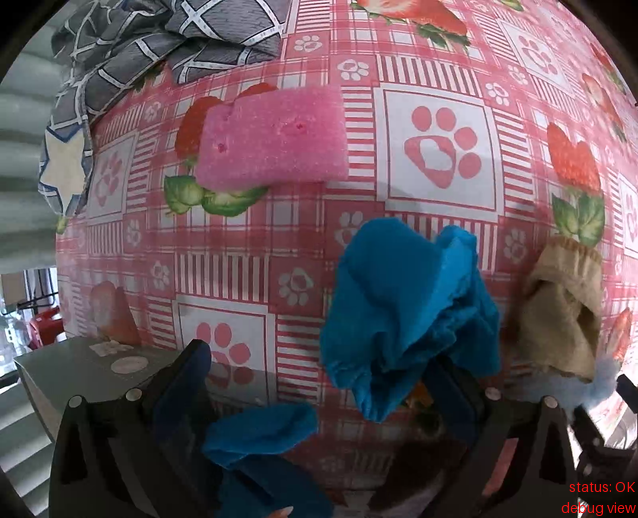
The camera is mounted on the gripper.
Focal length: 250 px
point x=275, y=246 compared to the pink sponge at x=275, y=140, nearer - The pink sponge at x=275, y=140.
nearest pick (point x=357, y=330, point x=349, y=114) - Point x=357, y=330.
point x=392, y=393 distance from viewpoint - 9.2 centimeters.
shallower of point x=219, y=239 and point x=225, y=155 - Point x=225, y=155.
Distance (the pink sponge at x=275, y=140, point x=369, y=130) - 4.9 centimeters.
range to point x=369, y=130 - 10.8 centimeters.
